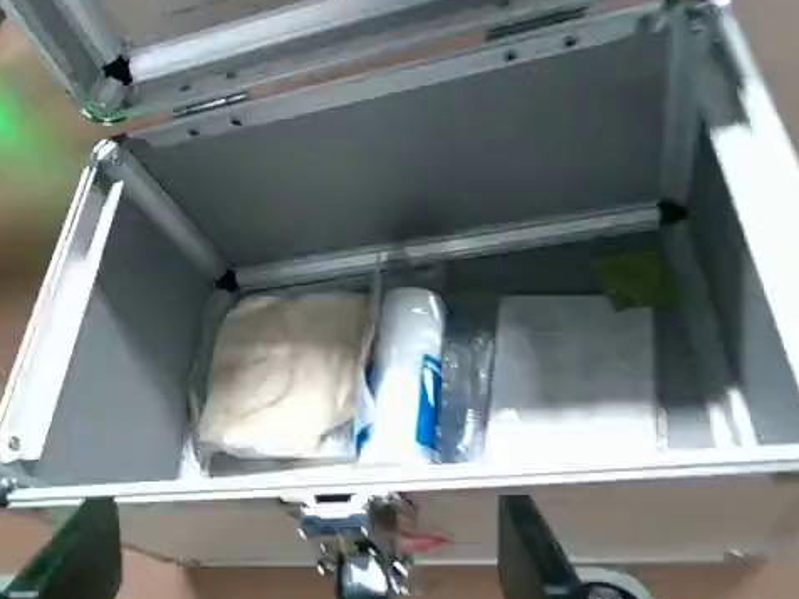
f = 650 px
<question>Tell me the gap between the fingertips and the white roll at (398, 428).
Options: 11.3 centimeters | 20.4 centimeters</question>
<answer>11.3 centimeters</answer>
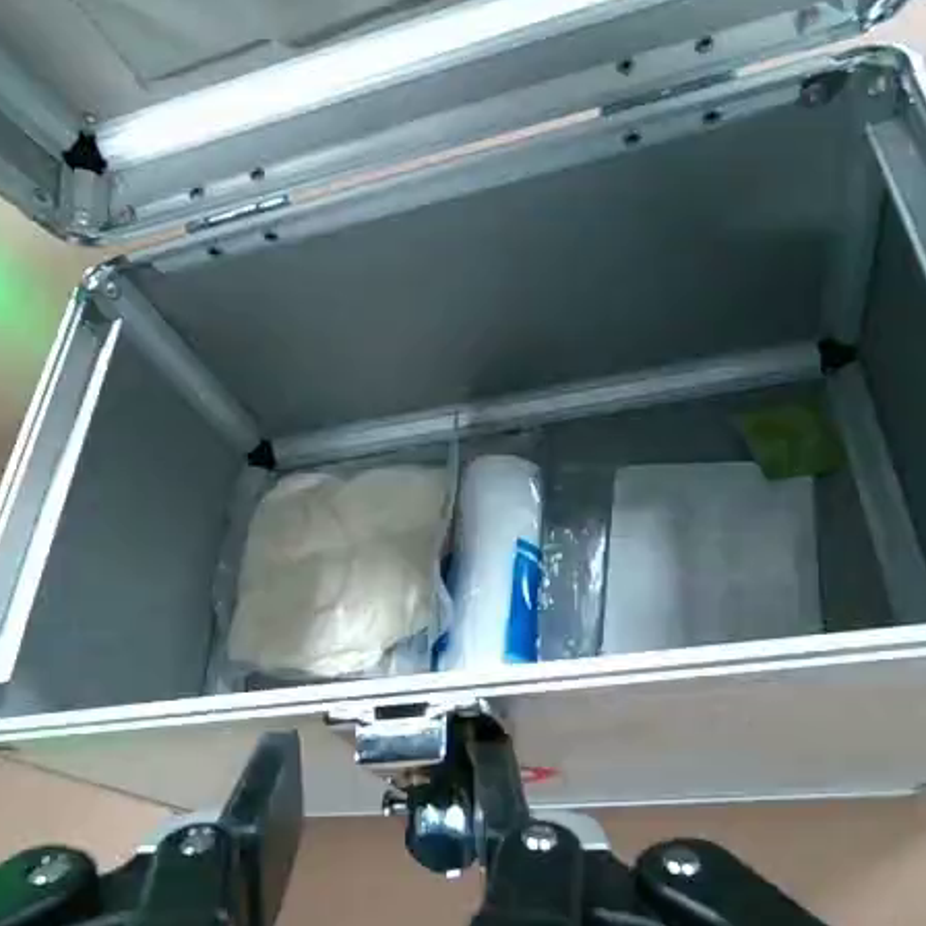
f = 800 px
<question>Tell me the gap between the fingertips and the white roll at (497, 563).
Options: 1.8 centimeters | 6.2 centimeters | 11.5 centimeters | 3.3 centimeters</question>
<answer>11.5 centimeters</answer>
